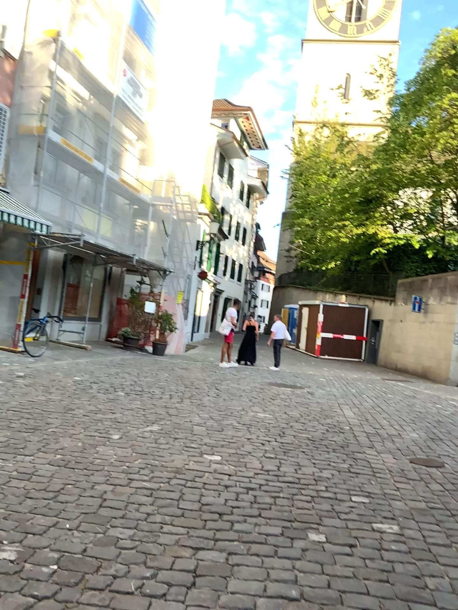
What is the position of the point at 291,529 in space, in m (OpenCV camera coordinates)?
(0.36, 1.31, 2.88)

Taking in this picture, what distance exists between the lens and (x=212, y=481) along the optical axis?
3.62 m

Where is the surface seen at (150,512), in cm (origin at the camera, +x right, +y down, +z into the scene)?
(-46, 126, 298)

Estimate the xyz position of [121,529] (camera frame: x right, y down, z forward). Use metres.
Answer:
(-0.57, 1.24, 2.74)

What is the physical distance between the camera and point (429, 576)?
2508 millimetres

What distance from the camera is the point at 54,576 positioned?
2.22 metres

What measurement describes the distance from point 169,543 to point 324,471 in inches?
74.1

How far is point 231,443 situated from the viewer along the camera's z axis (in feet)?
15.5

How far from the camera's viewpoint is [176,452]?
13.8 ft

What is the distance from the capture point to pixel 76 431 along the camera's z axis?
14.6 ft

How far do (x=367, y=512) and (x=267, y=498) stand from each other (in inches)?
25.4

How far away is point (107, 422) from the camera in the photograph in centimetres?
480

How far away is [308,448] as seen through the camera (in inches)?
194

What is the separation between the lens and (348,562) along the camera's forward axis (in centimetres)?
257
